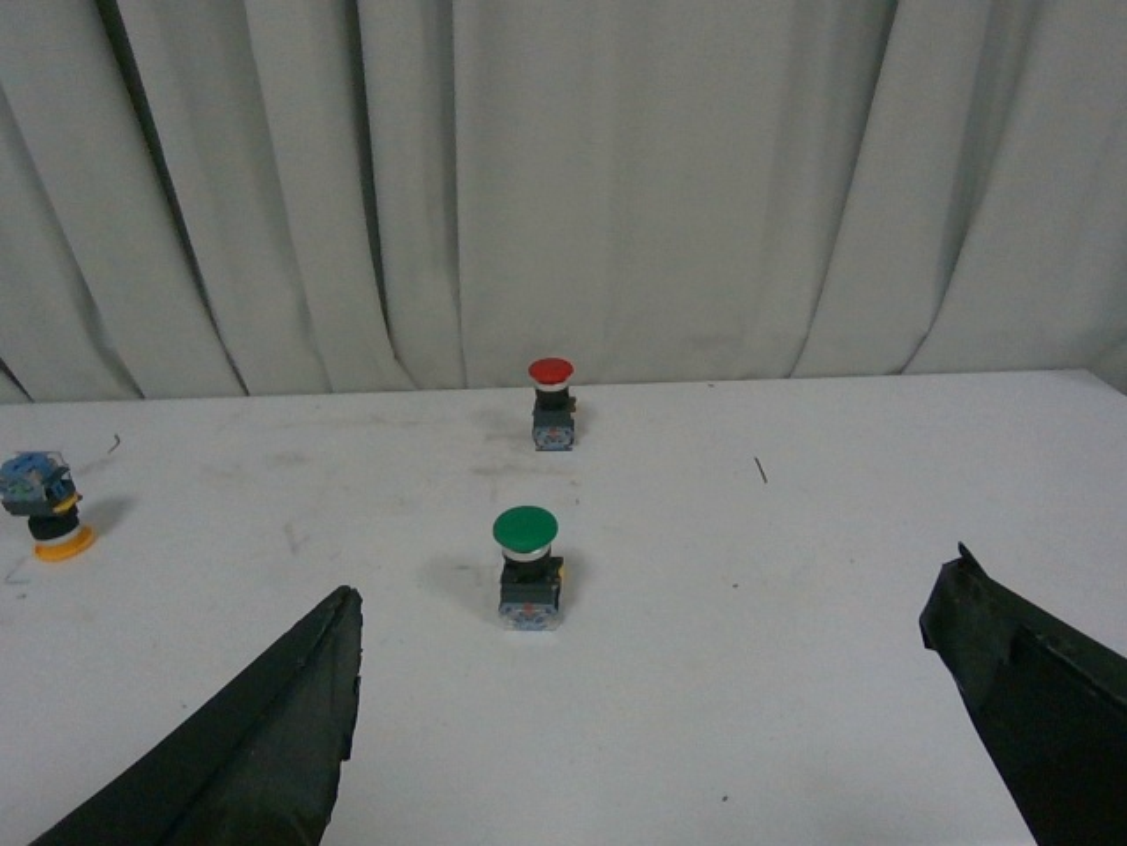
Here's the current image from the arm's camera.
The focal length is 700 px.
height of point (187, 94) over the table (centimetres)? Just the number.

28.2

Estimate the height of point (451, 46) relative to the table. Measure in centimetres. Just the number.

30.9

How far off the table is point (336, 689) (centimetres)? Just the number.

25.9

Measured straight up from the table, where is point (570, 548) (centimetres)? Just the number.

0.0

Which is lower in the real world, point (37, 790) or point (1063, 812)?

point (37, 790)

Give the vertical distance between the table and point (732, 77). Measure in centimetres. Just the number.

28.3

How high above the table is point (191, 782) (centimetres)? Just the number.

27.2

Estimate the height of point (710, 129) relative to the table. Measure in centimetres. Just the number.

24.4

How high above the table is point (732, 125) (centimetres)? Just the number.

24.7

